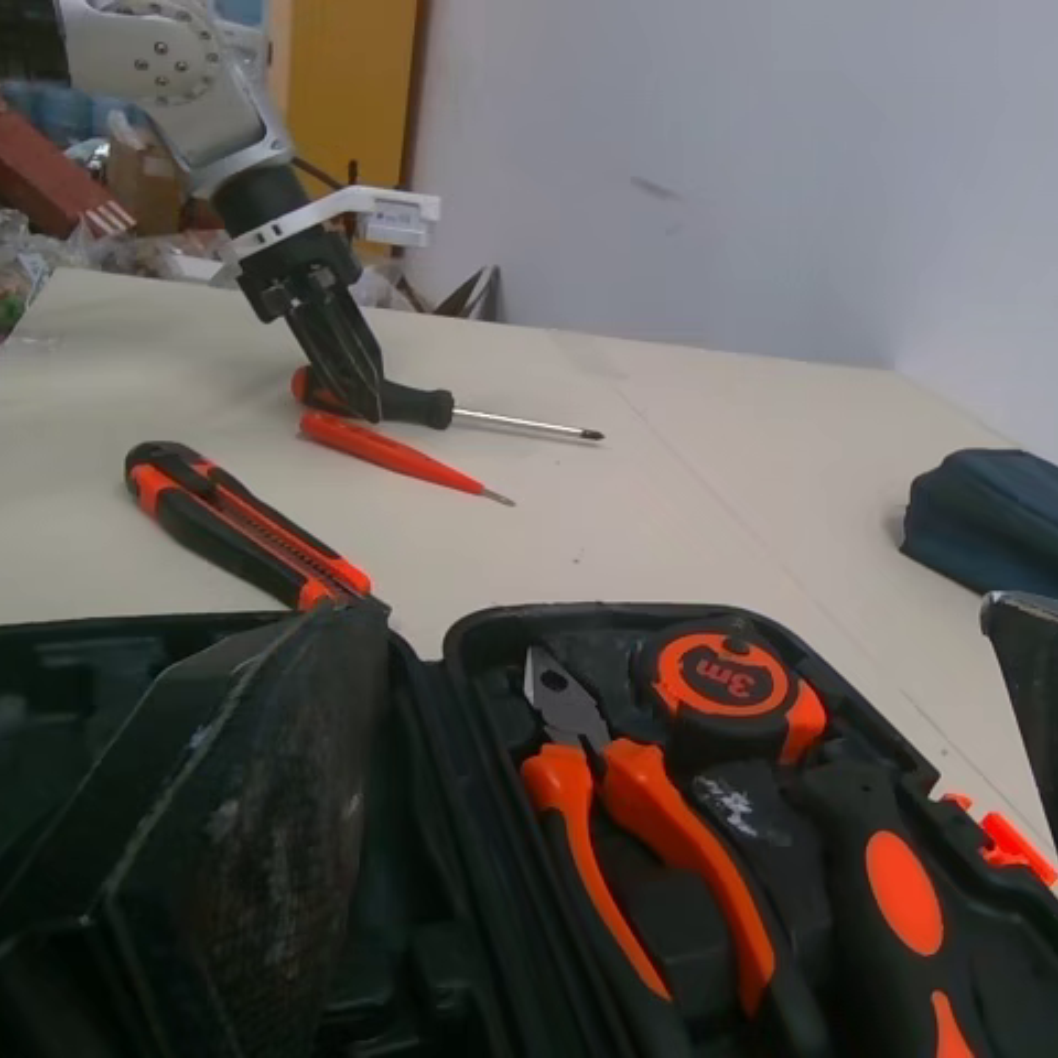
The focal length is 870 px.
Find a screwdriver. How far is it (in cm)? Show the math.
Position in the image: (353, 439)
Edge pixels: (301, 419), (511, 499)
Apparent span = sqrt((511 - 301)**2 + (499 - 419)**2) = 225 px
True span ~ 11.8 cm
Depth = focal length * true span / apparent span = 870 * 11.8 / 225 = 45.6 cm
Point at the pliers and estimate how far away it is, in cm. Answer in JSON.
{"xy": [633, 783], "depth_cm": 25.2}
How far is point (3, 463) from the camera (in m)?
0.368
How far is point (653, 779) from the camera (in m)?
0.254
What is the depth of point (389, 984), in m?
0.183
